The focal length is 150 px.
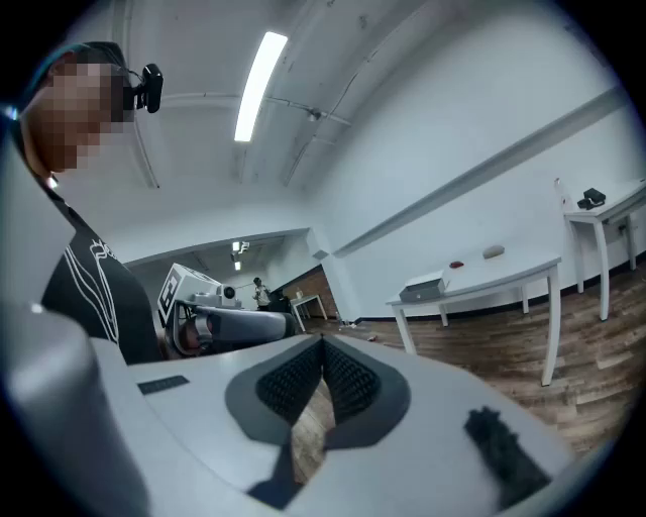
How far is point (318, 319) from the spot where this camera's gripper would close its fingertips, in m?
4.111

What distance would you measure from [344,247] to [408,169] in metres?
1.512

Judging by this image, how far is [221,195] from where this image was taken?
2.147 m

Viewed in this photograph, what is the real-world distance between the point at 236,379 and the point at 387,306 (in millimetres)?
2456

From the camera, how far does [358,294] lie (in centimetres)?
262.8

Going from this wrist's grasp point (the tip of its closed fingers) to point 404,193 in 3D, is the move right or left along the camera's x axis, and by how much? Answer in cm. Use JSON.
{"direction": "right", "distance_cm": 90.7}

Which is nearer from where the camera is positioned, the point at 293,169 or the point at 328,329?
the point at 293,169

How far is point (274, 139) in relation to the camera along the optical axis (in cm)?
192.5

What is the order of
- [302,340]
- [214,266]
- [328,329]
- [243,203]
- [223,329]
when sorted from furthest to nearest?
[214,266] > [328,329] > [243,203] > [223,329] > [302,340]

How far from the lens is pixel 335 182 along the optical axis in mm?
2295

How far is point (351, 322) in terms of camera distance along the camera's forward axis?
103.97 inches

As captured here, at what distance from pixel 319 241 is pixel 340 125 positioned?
193.6 cm

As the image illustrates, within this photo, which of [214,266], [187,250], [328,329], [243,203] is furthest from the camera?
[214,266]

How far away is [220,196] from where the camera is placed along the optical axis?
2135mm

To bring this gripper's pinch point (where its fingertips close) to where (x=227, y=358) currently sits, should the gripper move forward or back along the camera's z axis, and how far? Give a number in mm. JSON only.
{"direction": "back", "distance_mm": 46}

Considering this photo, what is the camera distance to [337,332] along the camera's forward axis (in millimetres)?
2593

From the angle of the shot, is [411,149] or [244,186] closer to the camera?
[411,149]

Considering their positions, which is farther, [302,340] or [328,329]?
[328,329]

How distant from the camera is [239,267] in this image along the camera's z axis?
5.432 metres

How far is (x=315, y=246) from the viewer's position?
284.3 cm

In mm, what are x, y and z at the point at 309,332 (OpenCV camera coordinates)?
(-313, 1617, 3088)

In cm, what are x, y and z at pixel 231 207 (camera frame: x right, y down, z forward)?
(-149.5, -81.7, 218.9)

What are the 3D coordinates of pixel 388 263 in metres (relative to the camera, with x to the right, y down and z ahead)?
(0.897, 0.073, 2.037)

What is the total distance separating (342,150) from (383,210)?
1.158 m

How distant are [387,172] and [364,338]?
2.214m

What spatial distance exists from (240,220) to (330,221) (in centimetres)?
148.9

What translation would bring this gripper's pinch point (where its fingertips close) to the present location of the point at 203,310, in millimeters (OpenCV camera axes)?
(-114, 0, 19)
